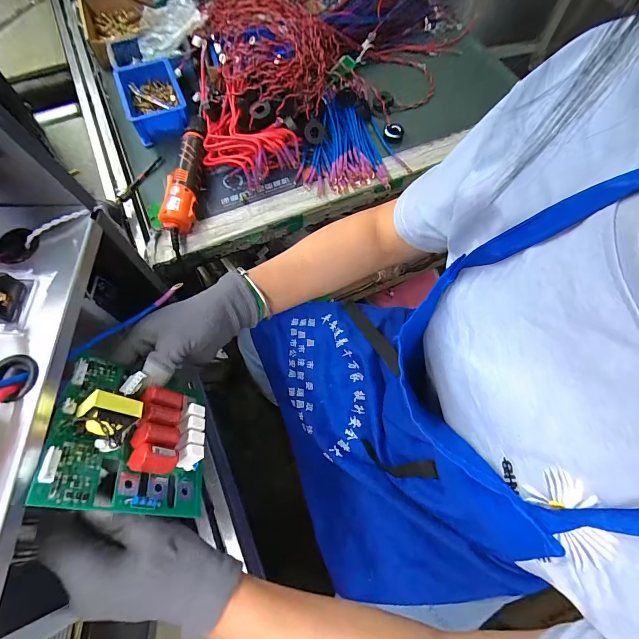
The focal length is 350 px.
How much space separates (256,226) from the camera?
555 mm

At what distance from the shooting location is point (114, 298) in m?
0.370

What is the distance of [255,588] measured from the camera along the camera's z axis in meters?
0.262

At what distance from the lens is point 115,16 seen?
0.773 m

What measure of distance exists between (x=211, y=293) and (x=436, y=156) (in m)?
0.490

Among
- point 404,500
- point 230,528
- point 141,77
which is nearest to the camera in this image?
point 230,528

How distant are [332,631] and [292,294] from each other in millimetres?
285

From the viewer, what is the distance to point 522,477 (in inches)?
8.71

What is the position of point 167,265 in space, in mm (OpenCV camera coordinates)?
(-231, -82, 534)

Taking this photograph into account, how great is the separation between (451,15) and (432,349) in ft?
2.853

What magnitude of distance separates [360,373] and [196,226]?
0.353m

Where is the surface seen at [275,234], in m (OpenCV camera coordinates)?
(-0.073, -0.141, 0.582)

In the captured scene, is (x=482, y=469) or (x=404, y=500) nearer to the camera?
(x=482, y=469)

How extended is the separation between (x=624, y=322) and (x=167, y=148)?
67.7 cm

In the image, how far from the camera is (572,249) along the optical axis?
0.182m

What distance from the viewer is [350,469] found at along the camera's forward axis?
542 millimetres

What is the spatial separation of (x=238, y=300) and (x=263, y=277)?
3.9 centimetres

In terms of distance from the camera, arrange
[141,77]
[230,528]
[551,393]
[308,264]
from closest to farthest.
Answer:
1. [551,393]
2. [308,264]
3. [230,528]
4. [141,77]

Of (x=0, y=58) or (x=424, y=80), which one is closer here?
(x=424, y=80)

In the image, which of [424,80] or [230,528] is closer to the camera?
[230,528]

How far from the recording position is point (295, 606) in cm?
26.1

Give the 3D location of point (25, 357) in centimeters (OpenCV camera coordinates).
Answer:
(-19.3, 2.5, 23.0)

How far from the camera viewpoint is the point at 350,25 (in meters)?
0.702
